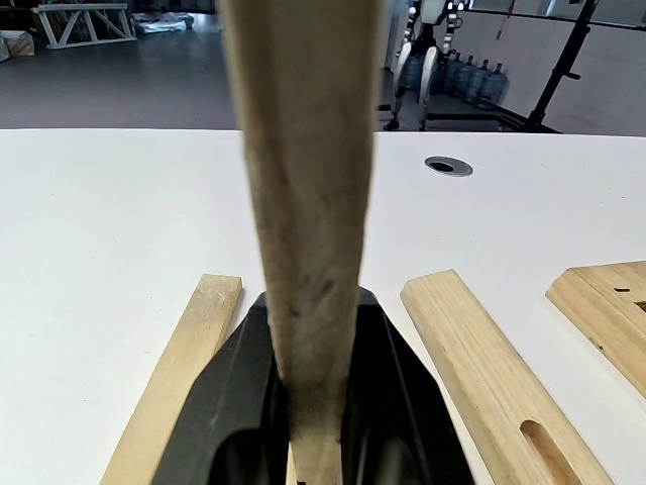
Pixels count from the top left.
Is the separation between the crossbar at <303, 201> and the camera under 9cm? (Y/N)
Y.
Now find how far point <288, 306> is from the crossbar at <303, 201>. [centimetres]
1.9cm.
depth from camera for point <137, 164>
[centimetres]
32.6cm.
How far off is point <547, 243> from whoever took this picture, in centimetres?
26.8cm.
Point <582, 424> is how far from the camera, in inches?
5.9in.
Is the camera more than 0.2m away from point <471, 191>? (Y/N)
Y.
